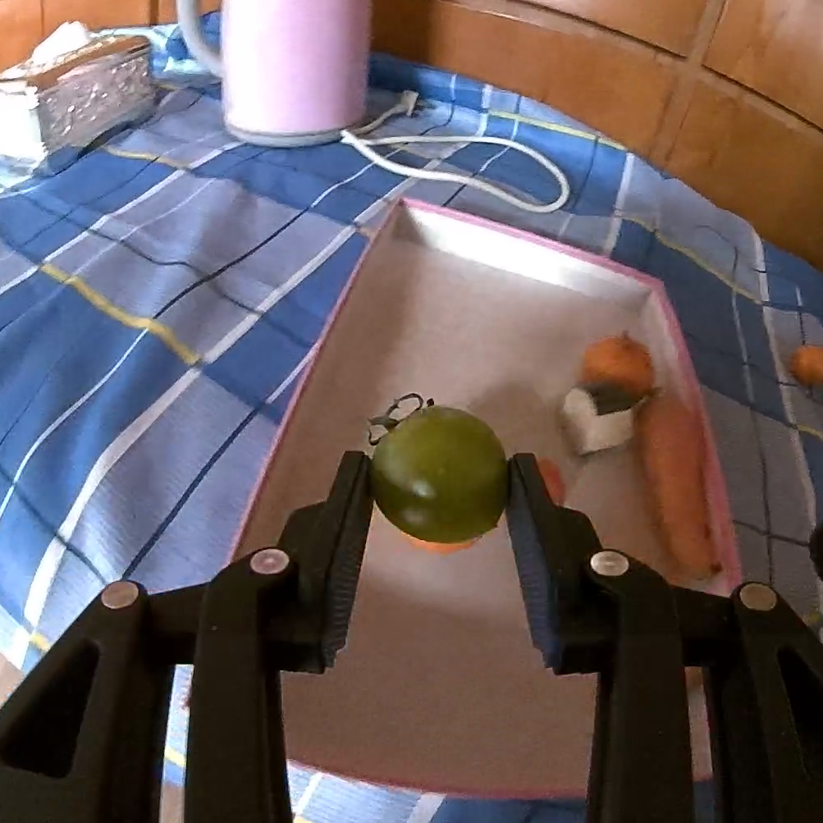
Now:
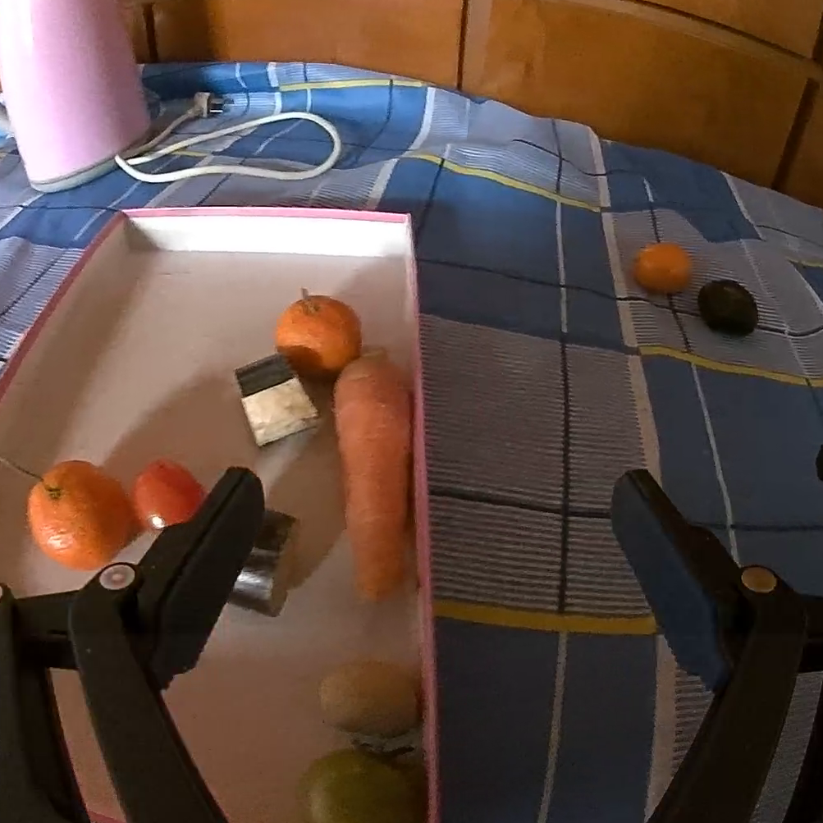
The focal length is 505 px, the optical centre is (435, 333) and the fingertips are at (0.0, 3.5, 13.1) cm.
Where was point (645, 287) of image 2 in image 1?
[798, 377]
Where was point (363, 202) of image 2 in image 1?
[599, 250]
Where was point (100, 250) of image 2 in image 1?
[386, 230]
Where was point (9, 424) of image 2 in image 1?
[323, 390]
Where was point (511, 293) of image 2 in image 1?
[713, 360]
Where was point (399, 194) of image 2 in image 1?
[624, 251]
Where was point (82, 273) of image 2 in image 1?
[374, 249]
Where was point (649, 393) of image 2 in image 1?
[805, 461]
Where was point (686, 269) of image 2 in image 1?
out of view
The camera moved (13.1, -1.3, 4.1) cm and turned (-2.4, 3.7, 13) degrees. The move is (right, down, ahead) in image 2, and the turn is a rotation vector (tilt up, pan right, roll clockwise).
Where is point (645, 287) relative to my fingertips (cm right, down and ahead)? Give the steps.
In image 1: (798, 377)
Lens distortion: too large to triangulate
Depth by eye ≈ 30.8 cm
Right of the camera ≈ 13.7 cm
Down from the camera ≈ -3.0 cm
Offset = (right, down, depth) - fingertips = (13.7, -3.0, 30.8) - (0.0, 3.5, 13.1) = (13.7, -6.5, 17.7) cm
Between the fingers? no
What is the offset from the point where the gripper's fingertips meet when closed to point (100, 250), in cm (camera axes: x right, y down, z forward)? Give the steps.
In image 1: (386, 230)
Lens distortion: too large to triangulate
Depth by eye ≈ 24.3 cm
Right of the camera ≈ -19.4 cm
Down from the camera ≈ -4.8 cm
Offset = (right, down, depth) - fingertips = (-19.4, -4.8, 24.3) - (0.0, 3.5, 13.1) = (-19.4, -8.3, 11.2) cm
Between the fingers? no
